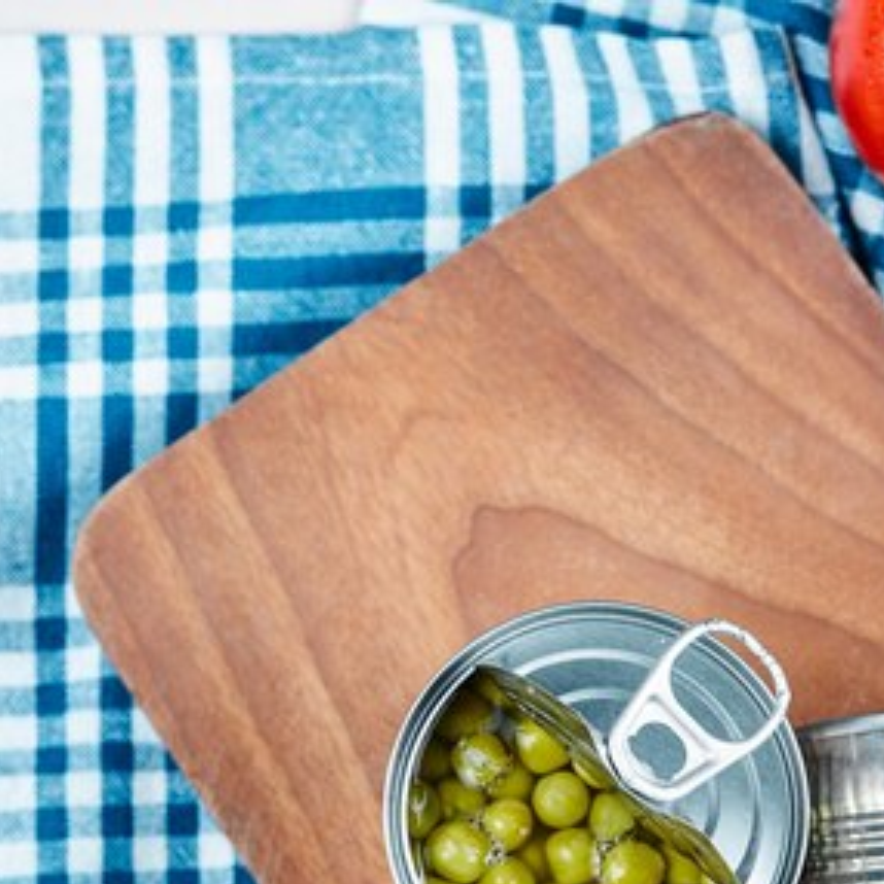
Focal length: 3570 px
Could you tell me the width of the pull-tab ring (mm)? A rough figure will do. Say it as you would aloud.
twenty-one millimetres

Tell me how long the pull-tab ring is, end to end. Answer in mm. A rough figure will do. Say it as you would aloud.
thirty-five millimetres

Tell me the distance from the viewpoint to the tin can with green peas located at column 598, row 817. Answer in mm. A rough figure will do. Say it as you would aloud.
six hundred sixty millimetres

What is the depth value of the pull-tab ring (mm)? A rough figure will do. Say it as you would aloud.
six hundred thirty-three millimetres

